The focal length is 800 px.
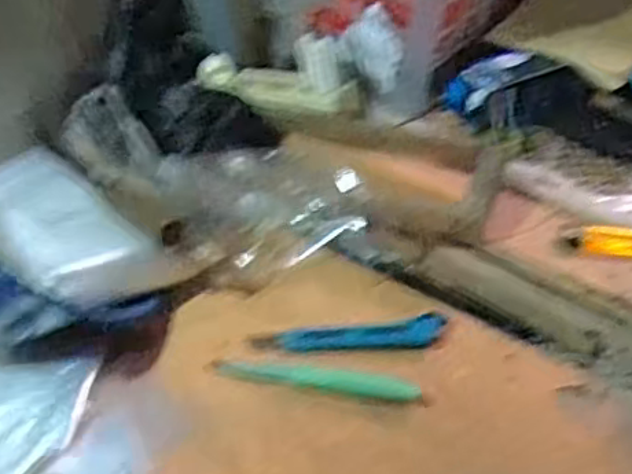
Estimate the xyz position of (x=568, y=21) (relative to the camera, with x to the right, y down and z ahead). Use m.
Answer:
(0.290, -0.249, 0.930)

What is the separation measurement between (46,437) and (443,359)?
1.059 feet

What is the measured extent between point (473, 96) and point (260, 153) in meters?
0.237

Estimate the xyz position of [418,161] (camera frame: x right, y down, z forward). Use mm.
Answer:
(102, -75, 802)

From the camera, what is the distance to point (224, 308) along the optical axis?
2.298ft

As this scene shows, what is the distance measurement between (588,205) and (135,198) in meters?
0.426

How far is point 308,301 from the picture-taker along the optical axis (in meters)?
0.709

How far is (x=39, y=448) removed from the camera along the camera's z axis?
0.621m

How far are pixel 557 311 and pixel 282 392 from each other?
0.823 feet

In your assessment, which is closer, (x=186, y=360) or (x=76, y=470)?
(x=76, y=470)

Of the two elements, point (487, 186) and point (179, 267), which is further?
point (487, 186)

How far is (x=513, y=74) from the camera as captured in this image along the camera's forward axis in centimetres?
84.1

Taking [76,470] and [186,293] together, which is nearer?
[76,470]

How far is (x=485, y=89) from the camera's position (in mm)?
838

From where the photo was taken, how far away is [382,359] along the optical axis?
661 millimetres

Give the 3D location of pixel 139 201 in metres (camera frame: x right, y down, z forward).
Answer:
(-0.160, -0.032, 0.724)

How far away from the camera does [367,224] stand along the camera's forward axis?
763mm

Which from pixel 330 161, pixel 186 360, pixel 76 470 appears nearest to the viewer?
pixel 76 470

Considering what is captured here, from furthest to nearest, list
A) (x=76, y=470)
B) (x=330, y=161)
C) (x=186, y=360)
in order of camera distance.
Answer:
(x=330, y=161) → (x=186, y=360) → (x=76, y=470)

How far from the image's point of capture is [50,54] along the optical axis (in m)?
0.818

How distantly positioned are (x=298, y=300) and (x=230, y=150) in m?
0.163

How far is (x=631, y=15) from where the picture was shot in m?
0.908

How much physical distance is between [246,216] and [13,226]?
0.692 feet
